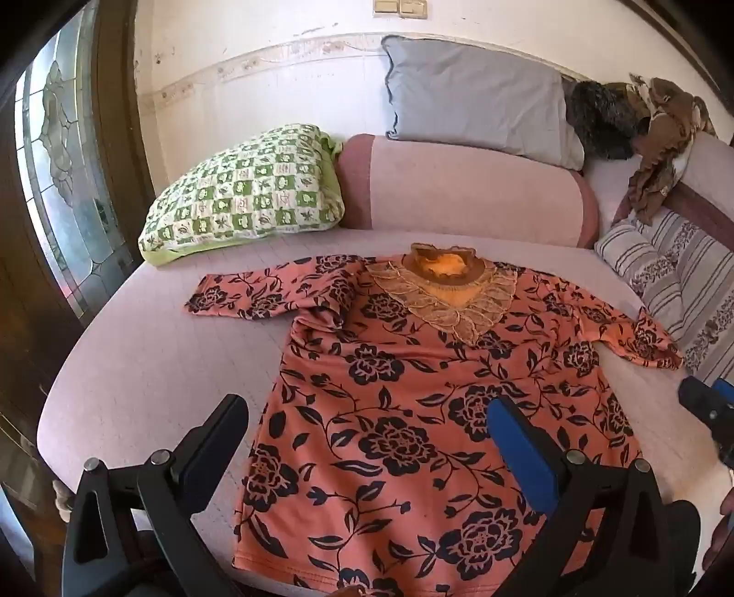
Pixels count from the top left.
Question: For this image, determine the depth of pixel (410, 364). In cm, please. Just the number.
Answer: 33.6

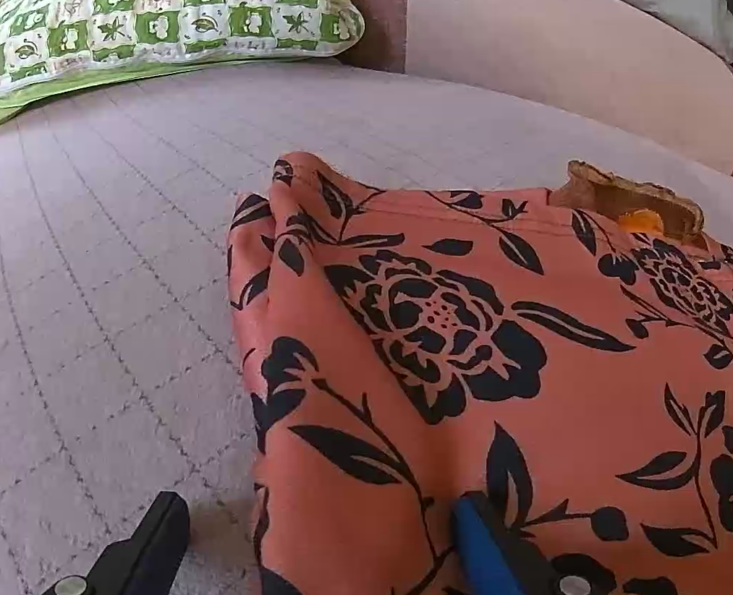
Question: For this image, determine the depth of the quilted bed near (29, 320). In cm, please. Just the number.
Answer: 15.0

